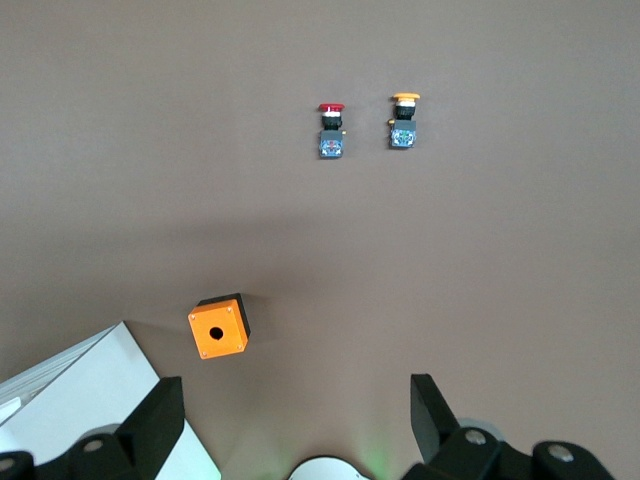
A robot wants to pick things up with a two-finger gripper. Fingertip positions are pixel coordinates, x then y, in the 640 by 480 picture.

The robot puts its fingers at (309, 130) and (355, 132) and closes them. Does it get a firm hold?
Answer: Yes

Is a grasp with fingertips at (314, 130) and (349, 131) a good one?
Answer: Yes

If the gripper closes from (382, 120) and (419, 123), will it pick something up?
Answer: Yes

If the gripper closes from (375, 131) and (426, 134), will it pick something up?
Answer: Yes

